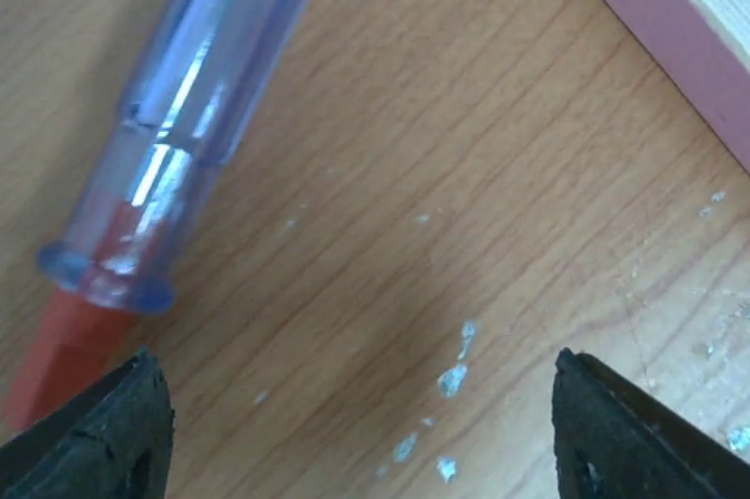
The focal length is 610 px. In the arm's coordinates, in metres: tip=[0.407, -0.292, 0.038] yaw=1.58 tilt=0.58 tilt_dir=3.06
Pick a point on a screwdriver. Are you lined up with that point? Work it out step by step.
Screwdriver: at (192, 92)
Where the gripper would land: (352, 368)
Gap right in the picture ≈ -0.029 m
Gap up in the picture ≈ 0.049 m
Picture right, in the arm's axes = (cos(yaw), sin(yaw)) = (cos(1.58), sin(1.58)) = (-0.009, 1.000)
Picture up, in the arm's axes = (-sin(yaw), cos(yaw)) = (-1.000, -0.009)
Move = gap right × picture right + gap up × picture up = -0.029 × (-0.009, 1.000) + 0.049 × (-1.000, -0.009) = (-0.049, -0.029) m
Goal = tip + move = (0.407, -0.292) + (-0.049, -0.029) = (0.358, -0.321) m
Distance to move = √((-0.049)² + (-0.029)²) = 0.057 m
Lined up (within 0.02 m)? 0.057 ≥ 0.02, so no
